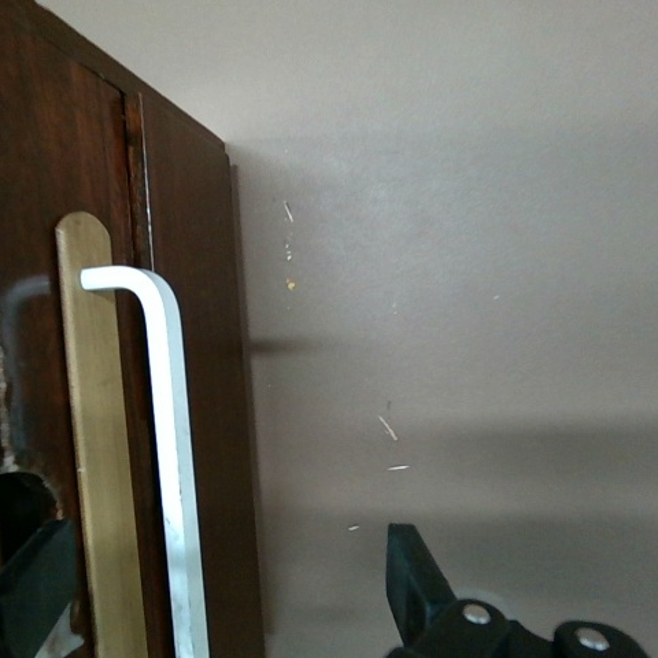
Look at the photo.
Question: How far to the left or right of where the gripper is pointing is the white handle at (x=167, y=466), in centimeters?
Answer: For the white handle at (x=167, y=466): 2.3 cm left.

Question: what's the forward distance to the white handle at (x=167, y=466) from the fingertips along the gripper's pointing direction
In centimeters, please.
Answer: 1.5 cm in the pointing direction.

